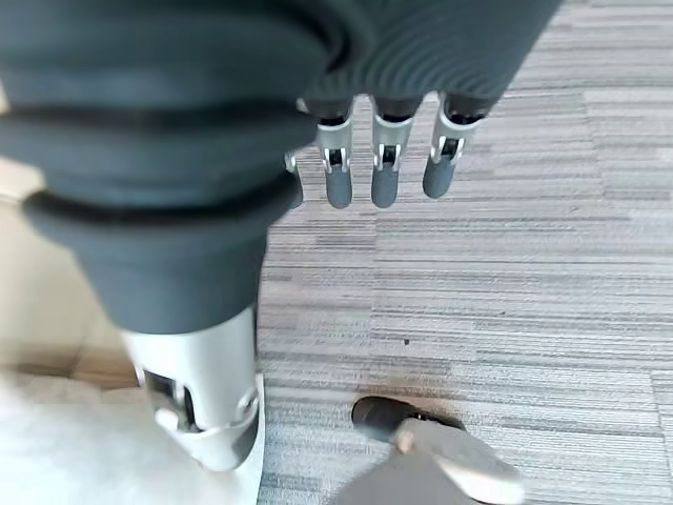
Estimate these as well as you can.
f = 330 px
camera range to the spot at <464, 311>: 59.5 cm
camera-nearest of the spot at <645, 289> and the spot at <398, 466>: the spot at <398, 466>
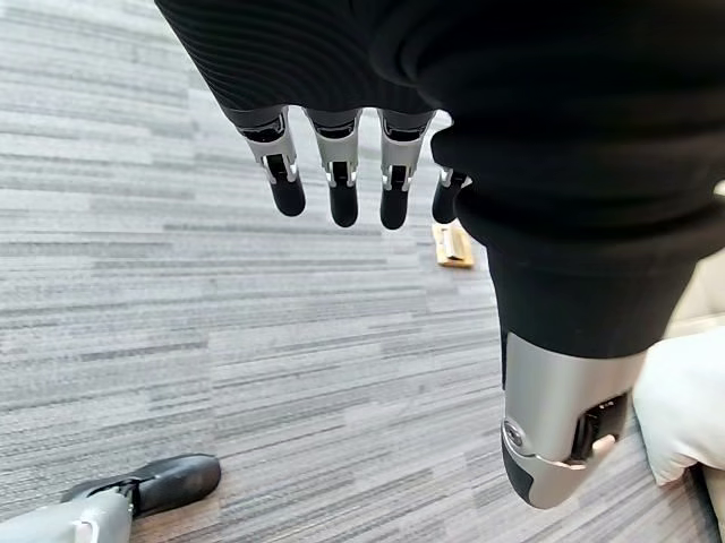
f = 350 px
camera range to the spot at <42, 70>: 59.3 cm
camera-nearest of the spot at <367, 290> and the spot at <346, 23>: the spot at <346, 23>
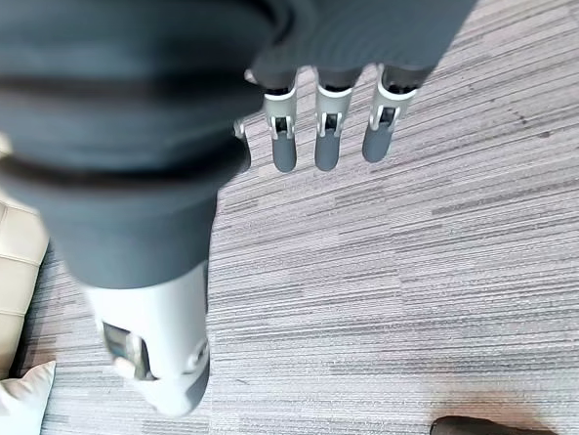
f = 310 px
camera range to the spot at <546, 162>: 58.8 cm
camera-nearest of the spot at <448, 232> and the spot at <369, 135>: the spot at <369, 135>
